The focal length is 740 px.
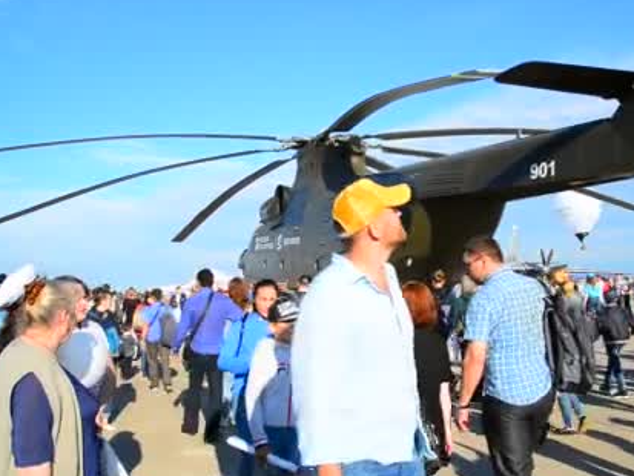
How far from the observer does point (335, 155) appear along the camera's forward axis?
10.1 m

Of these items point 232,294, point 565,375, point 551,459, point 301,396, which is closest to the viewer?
point 301,396

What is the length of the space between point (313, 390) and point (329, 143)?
813cm

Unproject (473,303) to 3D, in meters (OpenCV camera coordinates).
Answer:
(0.86, 0.36, 4.02)

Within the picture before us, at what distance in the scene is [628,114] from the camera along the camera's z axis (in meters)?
5.90

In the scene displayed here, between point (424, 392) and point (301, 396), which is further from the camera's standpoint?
point (424, 392)

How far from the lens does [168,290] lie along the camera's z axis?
762 inches

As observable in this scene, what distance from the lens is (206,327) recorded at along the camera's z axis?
8.09 meters

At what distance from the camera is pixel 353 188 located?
244 cm

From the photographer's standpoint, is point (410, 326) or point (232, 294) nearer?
point (410, 326)

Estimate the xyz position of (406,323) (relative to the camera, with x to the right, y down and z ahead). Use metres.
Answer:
(0.30, 0.29, 2.48)

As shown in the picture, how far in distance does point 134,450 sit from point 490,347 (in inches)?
187

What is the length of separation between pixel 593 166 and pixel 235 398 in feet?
11.8

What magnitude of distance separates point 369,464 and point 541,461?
173 inches

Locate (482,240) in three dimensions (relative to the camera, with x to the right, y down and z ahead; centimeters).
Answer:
(96, 1, 423)

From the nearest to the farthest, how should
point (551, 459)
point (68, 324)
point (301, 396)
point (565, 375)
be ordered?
point (301, 396), point (68, 324), point (565, 375), point (551, 459)

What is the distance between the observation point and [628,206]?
9.91m

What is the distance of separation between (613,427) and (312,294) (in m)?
6.23

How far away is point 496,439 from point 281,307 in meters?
1.38

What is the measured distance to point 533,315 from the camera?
3976 mm

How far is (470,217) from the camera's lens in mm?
8656

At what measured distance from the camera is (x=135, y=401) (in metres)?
10.9

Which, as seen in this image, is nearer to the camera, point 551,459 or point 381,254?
point 381,254
